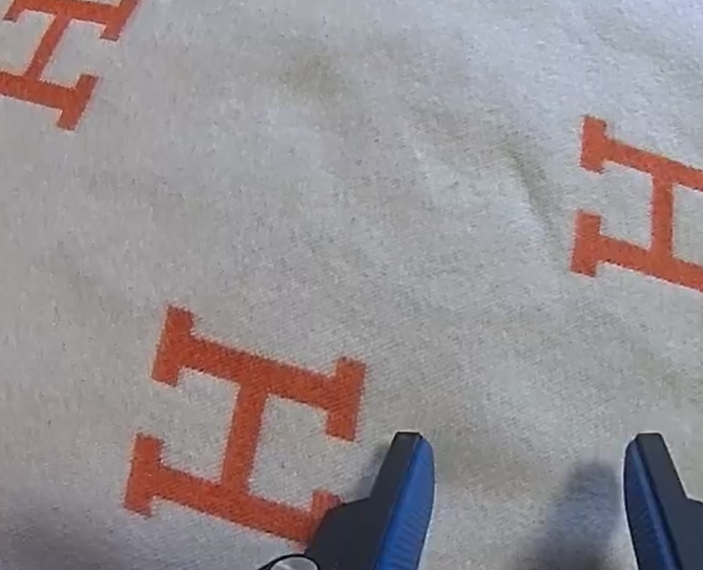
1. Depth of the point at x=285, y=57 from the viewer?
Seen from the camera, the point at x=285, y=57 lies at a depth of 155 millimetres.
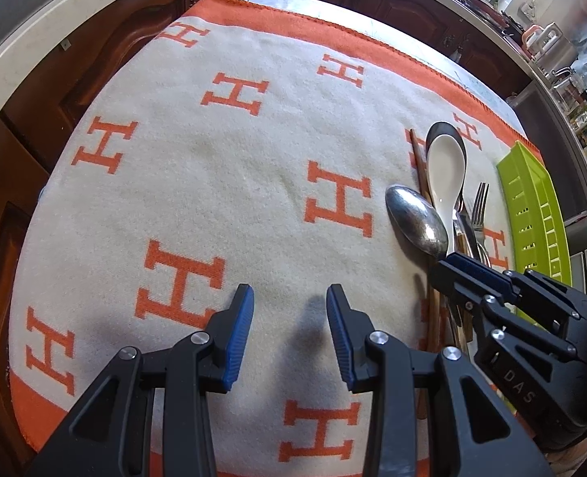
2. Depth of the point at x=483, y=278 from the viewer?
Seen from the camera, the point at x=483, y=278 lies at a depth of 120 millimetres.
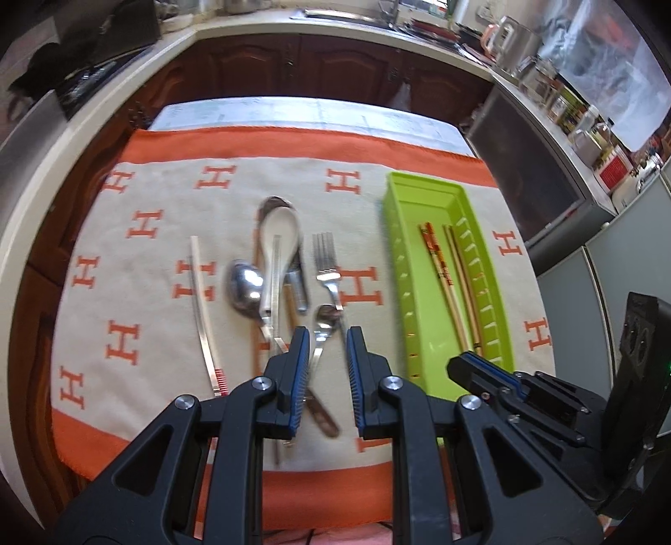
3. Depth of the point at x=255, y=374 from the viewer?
Seen from the camera, the point at x=255, y=374 lies at a depth of 207 millimetres.
